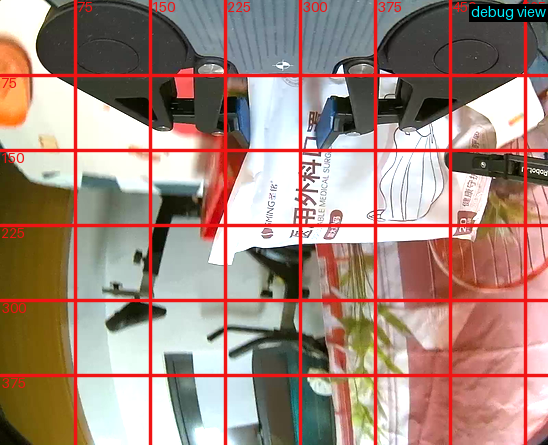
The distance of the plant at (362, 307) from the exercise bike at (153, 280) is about 72.5 centimetres.
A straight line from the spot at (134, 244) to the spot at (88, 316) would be 46.0 centimetres long.
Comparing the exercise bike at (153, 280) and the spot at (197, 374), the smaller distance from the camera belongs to the exercise bike at (153, 280).
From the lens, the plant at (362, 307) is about 76.2 centimetres away.
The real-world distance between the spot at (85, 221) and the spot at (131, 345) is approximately 61.2 centimetres.
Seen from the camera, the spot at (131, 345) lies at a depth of 86.9 centimetres.
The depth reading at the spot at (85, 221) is 65.6 centimetres.
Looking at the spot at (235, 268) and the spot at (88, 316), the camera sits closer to the spot at (88, 316).
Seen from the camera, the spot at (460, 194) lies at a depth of 17.8 centimetres.
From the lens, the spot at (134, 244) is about 103.9 centimetres away.
